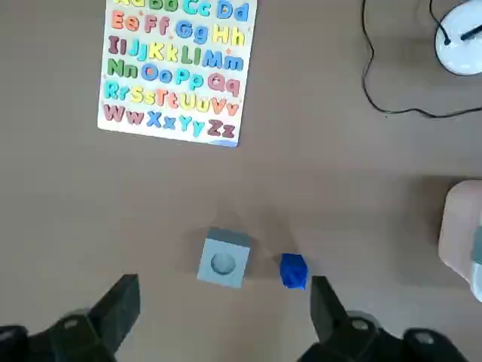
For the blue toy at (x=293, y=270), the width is 2 in.
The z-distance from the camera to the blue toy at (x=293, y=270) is 23 in.
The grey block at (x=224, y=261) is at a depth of 23 in.
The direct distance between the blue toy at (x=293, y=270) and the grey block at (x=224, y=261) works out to 6 in.
